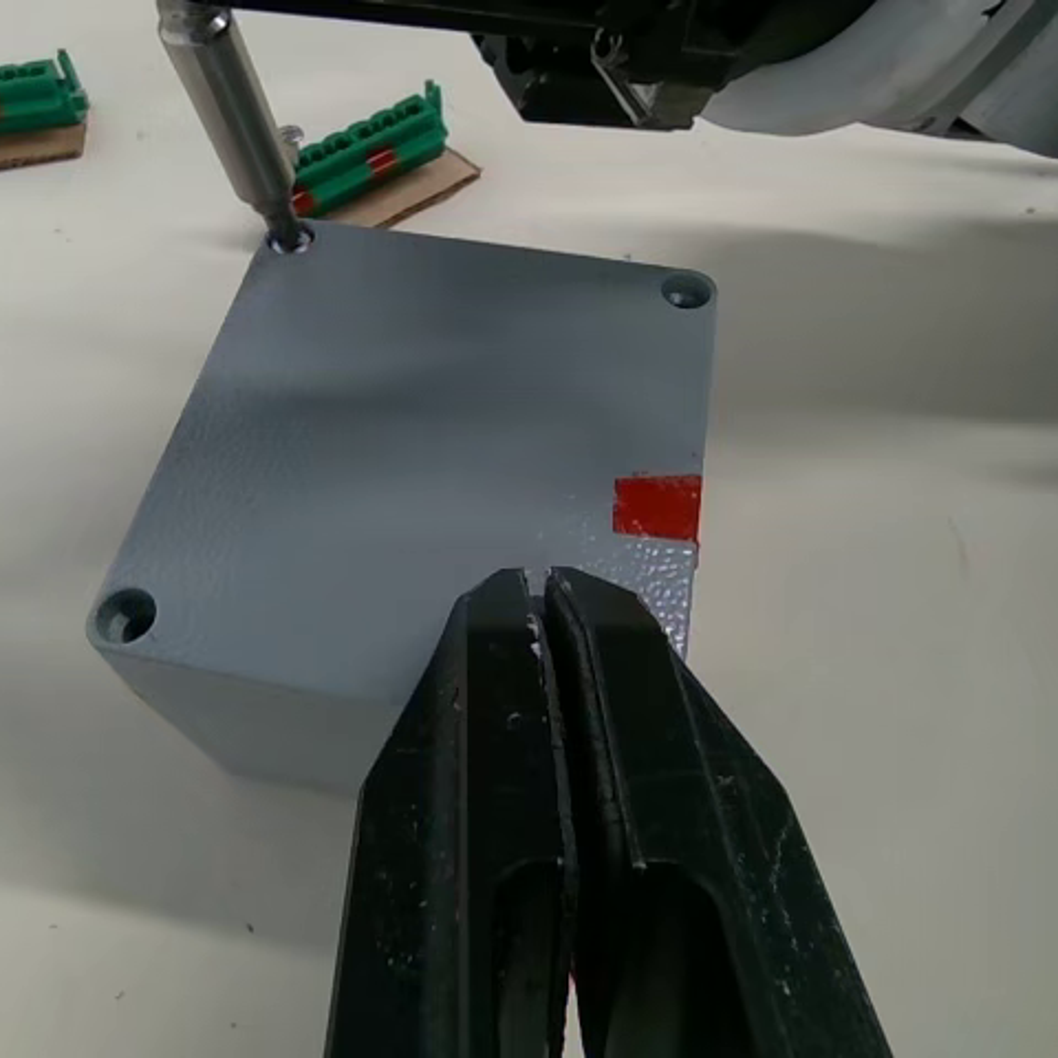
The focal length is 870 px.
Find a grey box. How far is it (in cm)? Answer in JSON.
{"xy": [417, 417], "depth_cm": 11.9}
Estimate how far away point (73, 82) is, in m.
0.227
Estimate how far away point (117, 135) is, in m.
0.234
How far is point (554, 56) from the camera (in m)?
0.107
